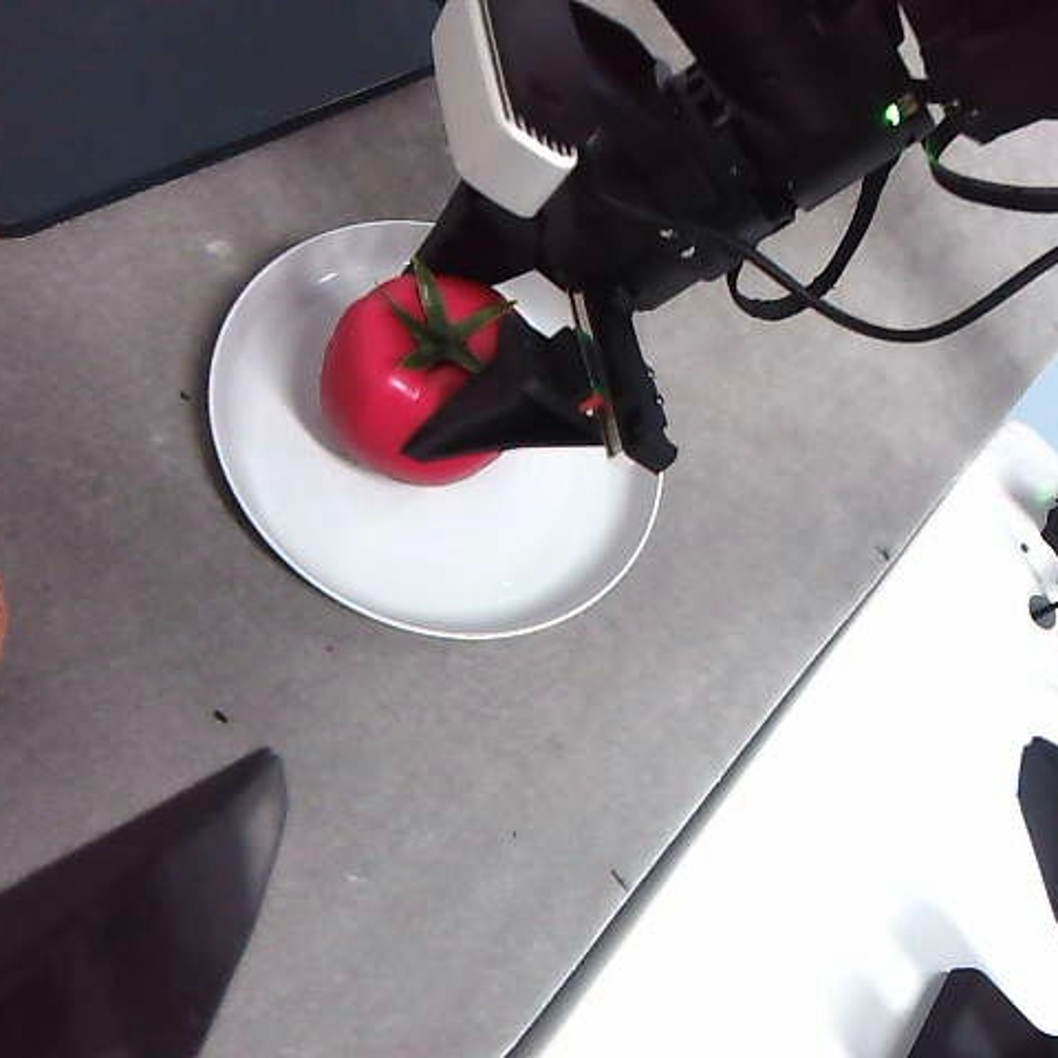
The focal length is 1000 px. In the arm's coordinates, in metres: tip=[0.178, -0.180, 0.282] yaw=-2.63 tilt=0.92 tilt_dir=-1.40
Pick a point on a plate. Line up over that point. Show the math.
Plate: pixel (490, 556)
Spot straight below the gripper: (347, 959)
Offset right in the picture ~ 0.033 m
Offset up in the picture ~ 0.151 m
Picture right, in the arm's axes = (cos(yaw), sin(yaw)) = (cos(-2.63), sin(-2.63)) = (-0.872, -0.490)
Picture up, in the arm's axes = (-sin(yaw), cos(yaw)) = (0.490, -0.872)
Move = offset right * picture right + offset up * picture up = 0.033 * (-0.872, -0.490) + 0.151 * (0.490, -0.872) = (0.045, -0.148) m
Target = tip + move = (0.178, -0.180) + (0.045, -0.148) = (0.223, -0.328) m
Length of the move = sqrt(0.045**2 + (-0.148)**2) = 0.155 m
Lined up to begin with (within 0.02 m)? 0.155 >= 0.02, so no
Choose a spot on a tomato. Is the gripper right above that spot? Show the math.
Tomato: pixel (406, 347)
Spot straight below the gripper: (347, 959)
Offset right in the picture ~ -0.018 m (measured in the arm's xy plane; from this camera angle, the point appears right of the landing spot)
Offset up in the picture ~ 0.196 m
Picture right, in the arm's axes = (cos(yaw), sin(yaw)) = (cos(-2.63), sin(-2.63)) = (-0.872, -0.490)
Picture up, in the arm's axes = (-sin(yaw), cos(yaw)) = (0.490, -0.872)
Move = offset right * picture right + offset up * picture up = -0.018 * (-0.872, -0.490) + 0.196 * (0.490, -0.872) = (0.112, -0.162) m
Target = tip + move = (0.178, -0.180) + (0.112, -0.162) = (0.290, -0.342) m
Length of the move = sqrt(0.112**2 + (-0.162)**2) = 0.197 m
Lined up (within 0.02 m)? 0.197 >= 0.02, so no
